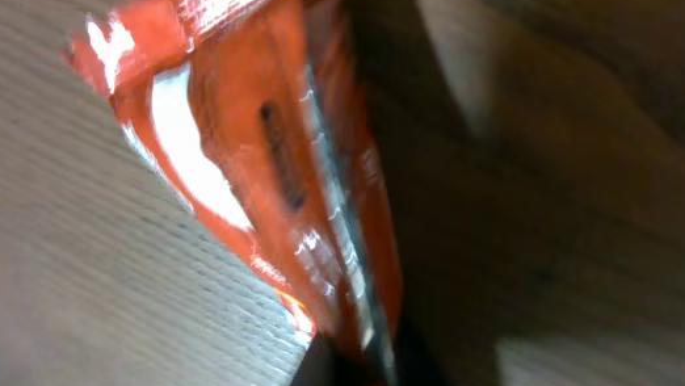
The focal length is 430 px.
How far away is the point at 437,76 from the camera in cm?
7.0

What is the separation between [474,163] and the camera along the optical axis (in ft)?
0.24

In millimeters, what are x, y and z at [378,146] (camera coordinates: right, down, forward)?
(7, -9, 78)

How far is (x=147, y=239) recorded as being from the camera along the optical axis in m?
0.11

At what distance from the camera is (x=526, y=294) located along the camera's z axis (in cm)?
8.0

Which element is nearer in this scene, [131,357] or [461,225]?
[461,225]

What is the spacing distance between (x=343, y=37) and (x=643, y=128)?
49 millimetres

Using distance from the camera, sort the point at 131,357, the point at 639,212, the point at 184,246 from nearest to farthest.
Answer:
the point at 639,212 < the point at 184,246 < the point at 131,357

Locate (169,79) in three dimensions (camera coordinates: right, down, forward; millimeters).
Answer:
(-28, -19, 71)

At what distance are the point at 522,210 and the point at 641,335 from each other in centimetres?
3.3

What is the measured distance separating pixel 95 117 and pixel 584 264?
0.11m

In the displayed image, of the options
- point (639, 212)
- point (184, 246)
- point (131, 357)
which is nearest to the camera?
point (639, 212)

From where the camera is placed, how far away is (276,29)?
0.07 meters

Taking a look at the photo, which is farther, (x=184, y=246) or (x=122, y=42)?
(x=184, y=246)

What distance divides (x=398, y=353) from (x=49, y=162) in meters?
0.10

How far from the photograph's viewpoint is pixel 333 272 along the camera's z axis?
2.89 inches

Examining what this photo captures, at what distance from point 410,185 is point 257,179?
2.8 centimetres

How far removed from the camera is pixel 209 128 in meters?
0.07

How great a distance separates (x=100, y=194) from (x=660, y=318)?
125 millimetres

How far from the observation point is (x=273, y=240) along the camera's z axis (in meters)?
0.07

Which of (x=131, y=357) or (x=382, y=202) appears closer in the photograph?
(x=382, y=202)

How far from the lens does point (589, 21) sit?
0.06 meters

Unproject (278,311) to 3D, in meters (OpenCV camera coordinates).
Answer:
(-0.015, 0.029, 0.105)
